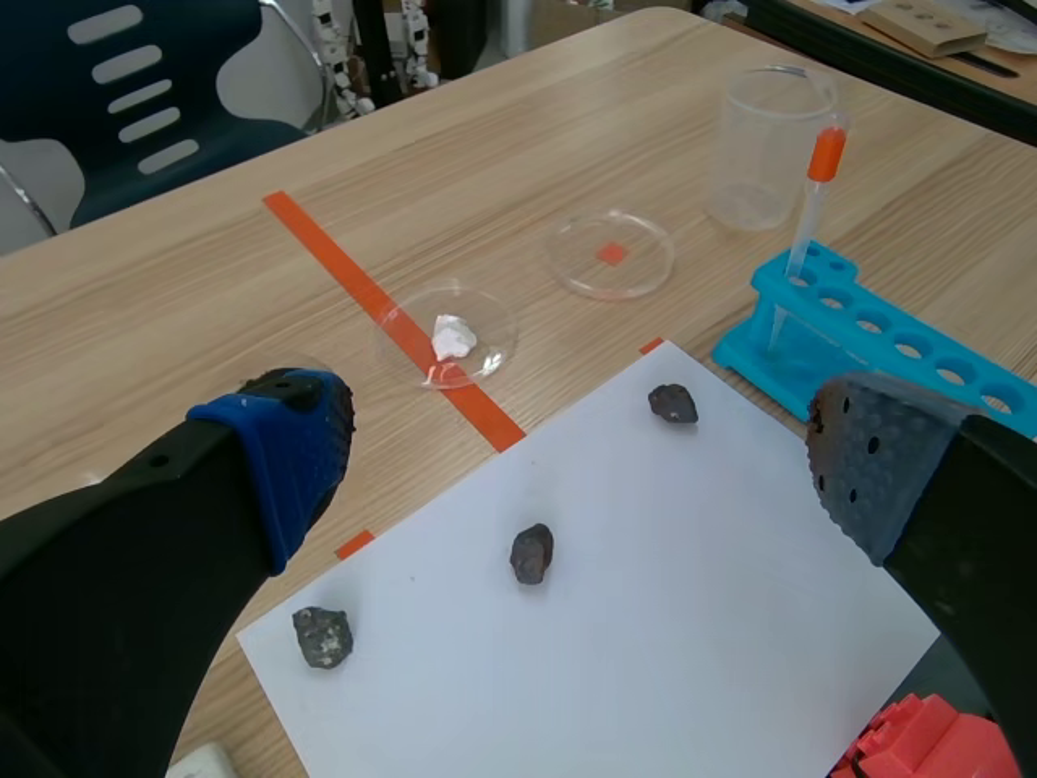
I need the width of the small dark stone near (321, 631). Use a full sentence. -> A grasp on the small dark stone near (321, 631) requires a jaw opening of about 2.1 centimetres.
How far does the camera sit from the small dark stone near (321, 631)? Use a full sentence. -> The small dark stone near (321, 631) lies at roughly 27.9 centimetres from the camera.
